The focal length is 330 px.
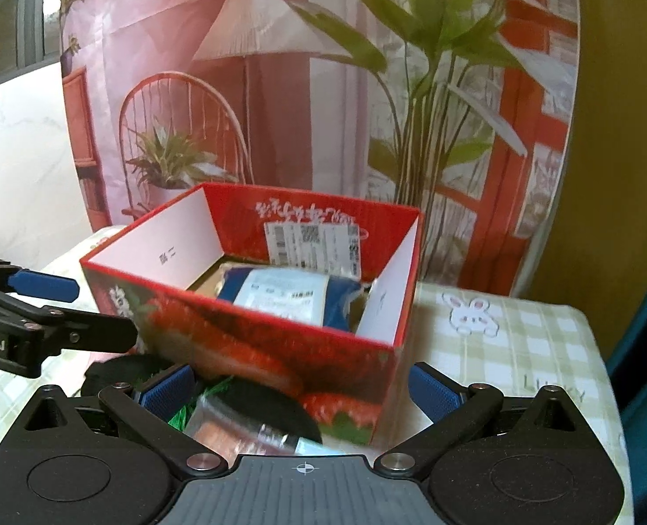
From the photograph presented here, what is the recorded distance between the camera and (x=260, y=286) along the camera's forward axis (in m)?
0.346

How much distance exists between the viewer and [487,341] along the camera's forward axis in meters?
0.362

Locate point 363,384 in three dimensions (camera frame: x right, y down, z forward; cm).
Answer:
(2.7, 8.0, 20.6)

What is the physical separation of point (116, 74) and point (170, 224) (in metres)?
0.522

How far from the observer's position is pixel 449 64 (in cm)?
37.3

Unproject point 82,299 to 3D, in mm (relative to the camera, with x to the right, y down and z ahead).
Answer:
(-365, 49, 405)

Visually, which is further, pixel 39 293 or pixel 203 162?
pixel 203 162

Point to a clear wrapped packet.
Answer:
(246, 433)

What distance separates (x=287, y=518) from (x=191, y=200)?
43.7 centimetres

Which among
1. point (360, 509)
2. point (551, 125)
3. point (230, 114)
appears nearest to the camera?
point (360, 509)

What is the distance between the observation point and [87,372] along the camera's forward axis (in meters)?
0.250

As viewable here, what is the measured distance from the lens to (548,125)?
0.343 m

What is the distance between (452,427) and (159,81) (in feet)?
2.312

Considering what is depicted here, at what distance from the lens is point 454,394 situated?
0.311 ft

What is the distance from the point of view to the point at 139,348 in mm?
294

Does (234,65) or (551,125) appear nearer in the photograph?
(551,125)

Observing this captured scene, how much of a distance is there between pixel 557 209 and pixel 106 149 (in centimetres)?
98.8

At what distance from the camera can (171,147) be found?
0.589 m
